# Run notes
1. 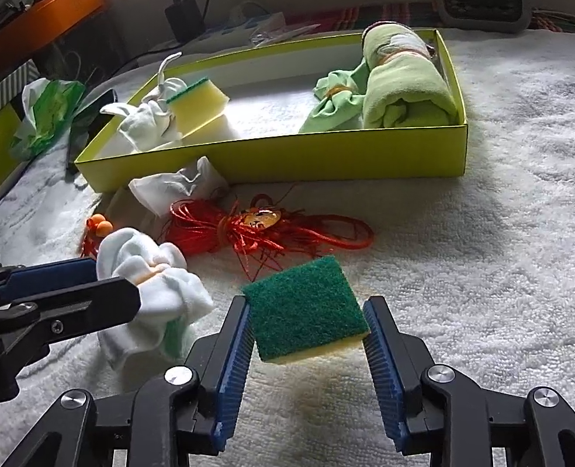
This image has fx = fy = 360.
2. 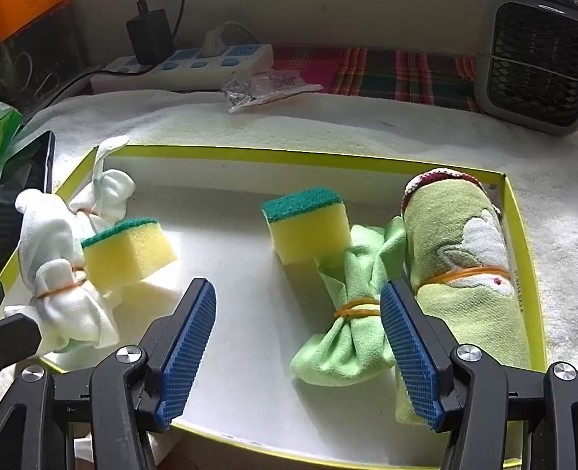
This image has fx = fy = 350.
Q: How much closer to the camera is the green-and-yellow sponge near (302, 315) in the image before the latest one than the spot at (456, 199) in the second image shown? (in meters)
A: 0.030 m.
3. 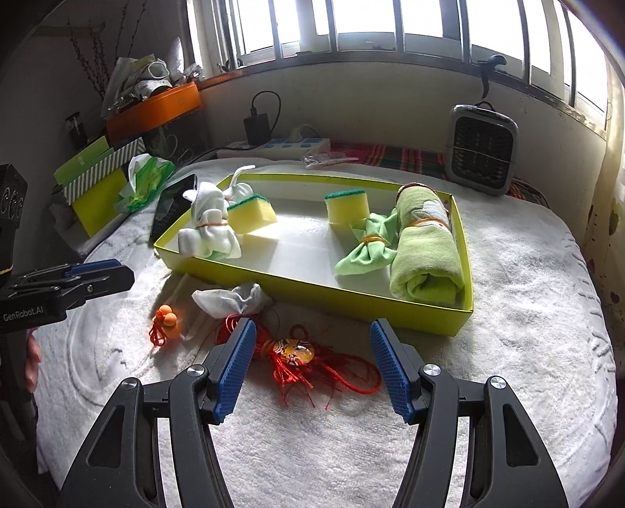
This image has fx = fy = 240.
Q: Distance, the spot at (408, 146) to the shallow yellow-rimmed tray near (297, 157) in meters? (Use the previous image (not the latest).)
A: Roughly 0.098 m.
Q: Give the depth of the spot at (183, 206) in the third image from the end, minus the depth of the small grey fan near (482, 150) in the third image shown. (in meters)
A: -0.065 m.
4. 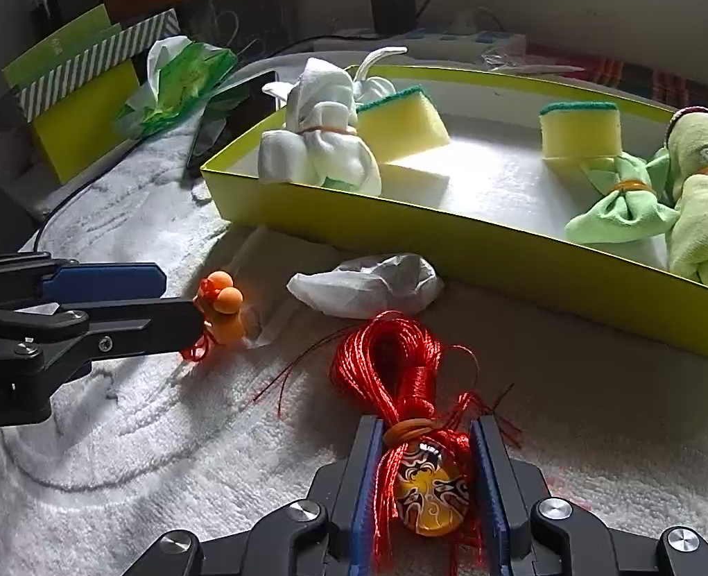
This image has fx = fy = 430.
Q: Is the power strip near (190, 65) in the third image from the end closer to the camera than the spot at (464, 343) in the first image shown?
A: No.
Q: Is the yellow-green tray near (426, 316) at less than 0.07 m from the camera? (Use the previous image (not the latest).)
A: No.
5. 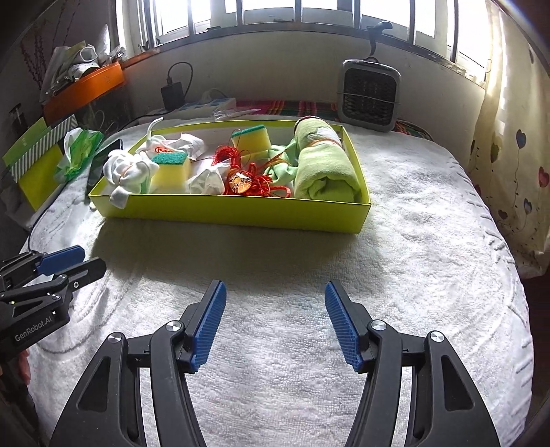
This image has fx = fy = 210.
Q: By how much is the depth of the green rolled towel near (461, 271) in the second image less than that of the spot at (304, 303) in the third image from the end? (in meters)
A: 0.049 m.
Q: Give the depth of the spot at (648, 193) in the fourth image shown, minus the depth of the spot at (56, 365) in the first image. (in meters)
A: -0.025 m.
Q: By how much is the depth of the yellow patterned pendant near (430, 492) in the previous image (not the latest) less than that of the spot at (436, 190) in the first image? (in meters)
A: 0.078 m.
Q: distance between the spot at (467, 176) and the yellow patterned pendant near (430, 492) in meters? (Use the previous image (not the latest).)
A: Roughly 0.160 m.
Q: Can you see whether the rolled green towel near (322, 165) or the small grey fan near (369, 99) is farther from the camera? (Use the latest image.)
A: The small grey fan.
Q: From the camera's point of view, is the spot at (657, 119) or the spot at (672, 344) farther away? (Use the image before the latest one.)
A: The spot at (657, 119).
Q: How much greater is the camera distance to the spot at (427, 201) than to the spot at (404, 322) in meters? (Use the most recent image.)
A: Roughly 0.080 m.
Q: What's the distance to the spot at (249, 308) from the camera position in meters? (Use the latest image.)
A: Roughly 0.131 m.
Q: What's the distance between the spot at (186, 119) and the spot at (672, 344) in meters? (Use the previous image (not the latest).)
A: Roughly 0.451 m.
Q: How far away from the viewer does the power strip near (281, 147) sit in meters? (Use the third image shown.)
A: Roughly 0.433 m.
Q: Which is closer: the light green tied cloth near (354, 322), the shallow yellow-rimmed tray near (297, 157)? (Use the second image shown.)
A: The light green tied cloth.
